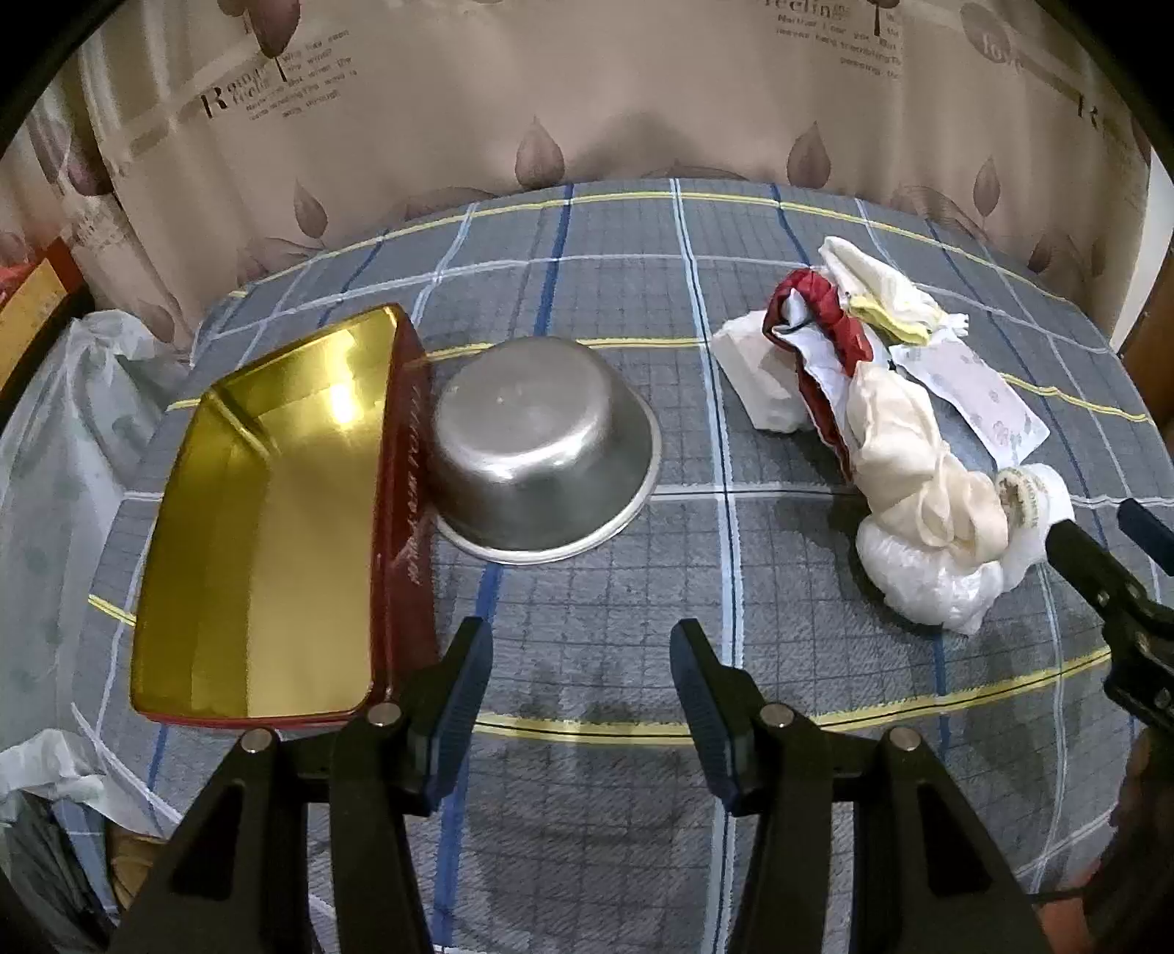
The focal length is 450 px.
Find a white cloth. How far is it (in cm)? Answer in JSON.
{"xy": [760, 372], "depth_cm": 20.7}
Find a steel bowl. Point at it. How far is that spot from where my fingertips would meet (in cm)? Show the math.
Where the fingertips would meet: pixel (578, 622), depth ~ 13.1 cm
Steel bowl: pixel (548, 448), depth ~ 18.2 cm
Forward = object depth - fingertip depth = 18.2 - 13.1 = 5.1 cm
Right of the fingertips ~ -1.2 cm
Down from the fingertips ~ -5.8 cm
Straight-line distance = sqrt(forward**2 + right**2 + down**2) = sqrt(5.1**2 + (-1.2)**2 + (-5.8)**2) = 7.8 cm
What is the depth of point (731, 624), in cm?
17.3
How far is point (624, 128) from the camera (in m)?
0.323
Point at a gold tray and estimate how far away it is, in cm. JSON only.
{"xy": [287, 597], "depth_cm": 20.3}
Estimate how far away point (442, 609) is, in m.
0.192
